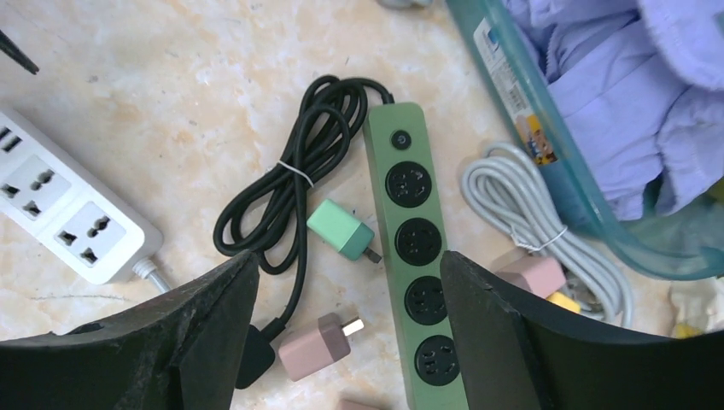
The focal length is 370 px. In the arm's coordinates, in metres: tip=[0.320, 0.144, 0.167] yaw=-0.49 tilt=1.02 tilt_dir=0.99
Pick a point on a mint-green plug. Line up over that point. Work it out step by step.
Mint-green plug: pixel (339, 229)
Going straight down, the gripper lands at: (325, 259)
Offset right in the image ≈ 0.007 m
Offset up in the image ≈ 0.022 m
Image right, in the arm's axes = (cos(yaw), sin(yaw)) = (cos(-0.49), sin(-0.49)) = (0.882, -0.471)
Image up, in the arm's axes = (-sin(yaw), cos(yaw)) = (0.471, 0.882)
Move = offset right * image right + offset up * image up = 0.007 * (0.882, -0.471) + 0.022 * (0.471, 0.882) = (0.017, 0.016) m
New position = tip + move = (0.320, 0.144) + (0.017, 0.016) = (0.337, 0.160) m
Distance to move = sqrt(0.017^2 + 0.016^2) = 0.023 m
Lined up already (within 0.02 m)? 0.023 >= 0.02, so no
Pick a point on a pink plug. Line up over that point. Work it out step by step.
Pink plug: pixel (316, 347)
Going straight down, the gripper lands at: (325, 259)
Offset right in the image ≈ -0.008 m
Offset up in the image ≈ -0.059 m
Image right, in the arm's axes = (cos(yaw), sin(yaw)) = (cos(-0.49), sin(-0.49)) = (0.882, -0.471)
Image up, in the arm's axes = (-sin(yaw), cos(yaw)) = (0.471, 0.882)
Move = offset right * image right + offset up * image up = -0.008 * (0.882, -0.471) + (-0.059) * (0.471, 0.882) = (-0.035, -0.048) m
New position = tip + move = (0.320, 0.144) + (-0.035, -0.048) = (0.285, 0.096) m
Distance to move = sqrt((-0.035)^2 + (-0.048)^2) = 0.059 m
Lined up already (within 0.02 m)? 0.059 >= 0.02, so no
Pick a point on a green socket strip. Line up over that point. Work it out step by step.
Green socket strip: pixel (414, 266)
Going straight down, the gripper lands at: (325, 259)
Offset right in the image ≈ 0.065 m
Offset up in the image ≈ -0.004 m
Image right, in the arm's axes = (cos(yaw), sin(yaw)) = (cos(-0.49), sin(-0.49)) = (0.882, -0.471)
Image up, in the arm's axes = (-sin(yaw), cos(yaw)) = (0.471, 0.882)
Move = offset right * image right + offset up * image up = 0.065 * (0.882, -0.471) + (-0.004) * (0.471, 0.882) = (0.055, -0.034) m
New position = tip + move = (0.320, 0.144) + (0.055, -0.034) = (0.375, 0.110) m
Distance to move = sqrt(0.055^2 + (-0.034)^2) = 0.065 m
Lined up already (within 0.02 m)? 0.065 >= 0.02, so no
